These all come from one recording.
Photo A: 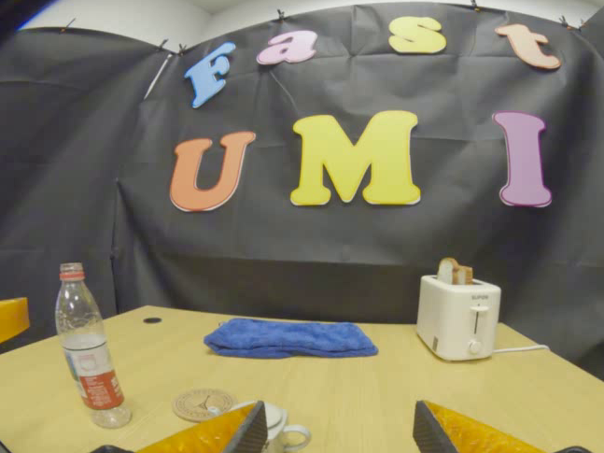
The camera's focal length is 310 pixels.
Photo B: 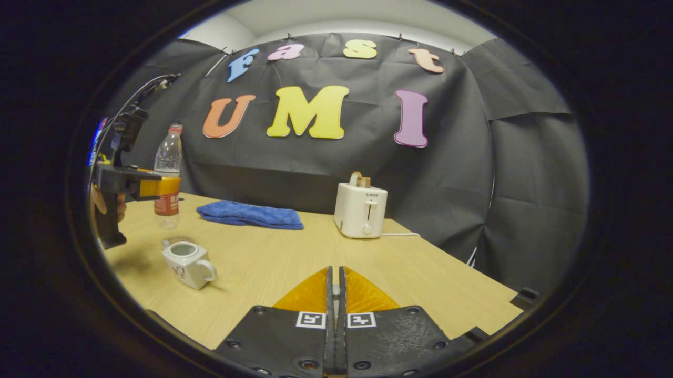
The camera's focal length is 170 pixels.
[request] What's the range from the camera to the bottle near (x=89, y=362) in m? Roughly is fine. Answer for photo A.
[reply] The distance from the camera to the bottle near (x=89, y=362) comes out to 0.25 meters.
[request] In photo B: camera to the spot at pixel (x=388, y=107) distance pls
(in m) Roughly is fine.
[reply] As far as I can tell, the spot at pixel (x=388, y=107) is 0.62 meters from the camera.
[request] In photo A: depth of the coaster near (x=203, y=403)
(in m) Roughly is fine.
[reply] In camera coordinates, the coaster near (x=203, y=403) has a depth of 0.34 meters.
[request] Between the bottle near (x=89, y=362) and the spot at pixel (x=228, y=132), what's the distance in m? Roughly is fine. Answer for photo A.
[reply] The 3D distance between the bottle near (x=89, y=362) and the spot at pixel (x=228, y=132) comes to 0.85 meters.
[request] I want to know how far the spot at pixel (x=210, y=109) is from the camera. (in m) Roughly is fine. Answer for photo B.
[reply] The spot at pixel (x=210, y=109) appears at a camera distance of 0.62 meters.
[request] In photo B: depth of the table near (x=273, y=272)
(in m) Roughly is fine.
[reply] The picture puts the table near (x=273, y=272) at a depth of 0.27 meters.
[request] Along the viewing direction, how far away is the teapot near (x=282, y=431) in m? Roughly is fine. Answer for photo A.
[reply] From the lens, the teapot near (x=282, y=431) is about 0.23 meters away.
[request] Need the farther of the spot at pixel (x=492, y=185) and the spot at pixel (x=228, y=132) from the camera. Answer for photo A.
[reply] Seen from the camera, of the spot at pixel (x=492, y=185) and the spot at pixel (x=228, y=132) the further one is the spot at pixel (x=228, y=132).
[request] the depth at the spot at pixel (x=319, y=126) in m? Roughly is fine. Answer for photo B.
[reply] The depth at the spot at pixel (x=319, y=126) is 0.67 meters.
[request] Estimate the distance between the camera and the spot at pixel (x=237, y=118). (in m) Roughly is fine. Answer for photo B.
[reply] The spot at pixel (x=237, y=118) has a depth from the camera of 0.66 meters.
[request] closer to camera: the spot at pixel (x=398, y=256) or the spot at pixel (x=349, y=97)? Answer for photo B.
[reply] Between the spot at pixel (x=398, y=256) and the spot at pixel (x=349, y=97), the one closer to the camera is the spot at pixel (x=398, y=256).
